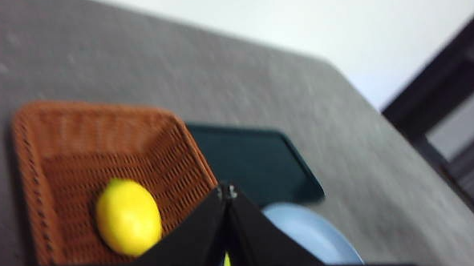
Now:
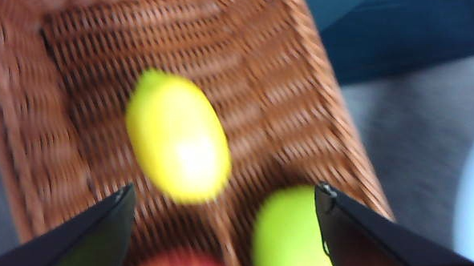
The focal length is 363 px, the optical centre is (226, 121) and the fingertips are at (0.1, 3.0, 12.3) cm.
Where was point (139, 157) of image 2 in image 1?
[107, 223]
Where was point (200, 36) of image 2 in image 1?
[139, 174]
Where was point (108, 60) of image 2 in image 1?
[82, 184]
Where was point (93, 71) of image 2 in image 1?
[72, 189]
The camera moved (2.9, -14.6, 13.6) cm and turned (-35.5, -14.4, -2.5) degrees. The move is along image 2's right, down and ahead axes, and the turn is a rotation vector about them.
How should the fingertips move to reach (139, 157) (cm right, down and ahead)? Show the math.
In image 1: (107, 223)
Lens distortion: small
With the camera's turn undone = (107, 223) rotated by (35.5, 14.4, 2.5) degrees = (204, -14)
Shift in y = -14 - 157 = -171 px
Pixels from centre = -14 - 121 = -135 px
Depth = (focal length · move down - pixels from centre · move ahead) / shift = (363 · (-14.6) - (-135) · 13.6) / (-171) = (-5299.8 - (-1836)) / (-171) = -3463.8 / (-171) = 20.3 cm
Right of the camera = (x - centre x) · depth / focal length = (139 - 226) · 20.3 / 363 = -4.9 cm
Down from the camera = (y - centre y) · depth / focal length = (157 - 121) · 20.3 / 363 = 2.0 cm
Offset = (right, down, depth) - fingertips = (-4.9, 2.0, 20.3) - (0.1, 3.0, 12.3) = (-5.0, -1.0, 8.0) cm
Between the fingers? no
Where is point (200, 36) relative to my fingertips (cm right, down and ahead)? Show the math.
In image 1: (139, 174)
Lens distortion: small
With the camera's turn undone = (139, 174) rotated by (35.5, 14.4, 2.5) degrees = (233, -67)
Shift in y = -67 - 36 = -103 px
Pixels from centre = -67 - 121 = -188 px
Depth = (focal length · move down - pixels from centre · move ahead) / shift = (363 · (-14.6) - (-188) · 13.6) / (-103) = (-5299.8 - (-2556.8)) / (-103) = -2743 / (-103) = 26.6 cm
Right of the camera = (x - centre x) · depth / focal length = (200 - 226) · 26.6 / 363 = -1.9 cm
Down from the camera = (y - centre y) · depth / focal length = (36 - 121) · 26.6 / 363 = -6.2 cm
Offset = (right, down, depth) - fingertips = (-1.9, -6.2, 26.6) - (0.1, 3.0, 12.3) = (-2.0, -9.2, 14.3) cm
Between the fingers? no
